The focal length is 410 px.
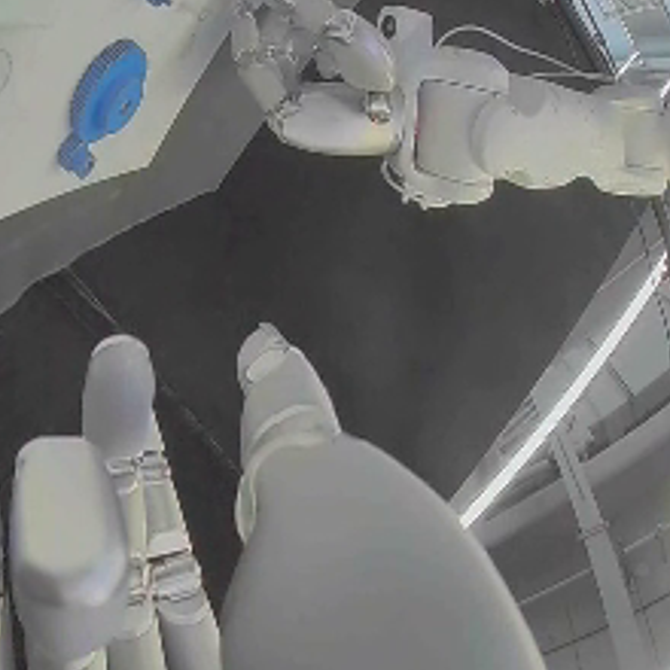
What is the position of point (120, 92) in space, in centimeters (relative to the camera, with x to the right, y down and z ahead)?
(-12.7, -13.3, 23.2)

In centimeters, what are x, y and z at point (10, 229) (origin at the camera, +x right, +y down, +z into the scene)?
(-22.7, -7.7, 24.0)

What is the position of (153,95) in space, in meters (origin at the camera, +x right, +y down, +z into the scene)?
(-0.142, -0.171, 0.317)

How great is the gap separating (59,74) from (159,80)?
0.431ft

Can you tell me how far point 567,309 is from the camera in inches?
42.60

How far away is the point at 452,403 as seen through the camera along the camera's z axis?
1.12 metres

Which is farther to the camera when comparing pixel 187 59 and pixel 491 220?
pixel 491 220

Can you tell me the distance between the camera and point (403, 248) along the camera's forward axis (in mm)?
973

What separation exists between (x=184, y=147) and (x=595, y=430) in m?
3.12

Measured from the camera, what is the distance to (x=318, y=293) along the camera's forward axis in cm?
97.5

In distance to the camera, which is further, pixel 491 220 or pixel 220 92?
pixel 491 220

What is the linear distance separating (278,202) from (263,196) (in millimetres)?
35

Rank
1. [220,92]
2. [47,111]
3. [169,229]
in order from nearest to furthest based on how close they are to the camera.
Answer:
[47,111]
[220,92]
[169,229]

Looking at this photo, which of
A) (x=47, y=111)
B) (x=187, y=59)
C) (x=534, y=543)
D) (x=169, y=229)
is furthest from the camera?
(x=534, y=543)

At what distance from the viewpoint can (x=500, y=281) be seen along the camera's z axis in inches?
40.49

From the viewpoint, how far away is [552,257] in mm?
1029

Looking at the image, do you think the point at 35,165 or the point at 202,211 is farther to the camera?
the point at 202,211

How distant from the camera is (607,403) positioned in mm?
2712

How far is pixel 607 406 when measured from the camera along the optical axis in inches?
106.51

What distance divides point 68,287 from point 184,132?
55.2cm

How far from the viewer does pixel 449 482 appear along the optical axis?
3.963ft

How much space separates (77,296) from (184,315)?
252 mm

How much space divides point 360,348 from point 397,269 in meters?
0.18
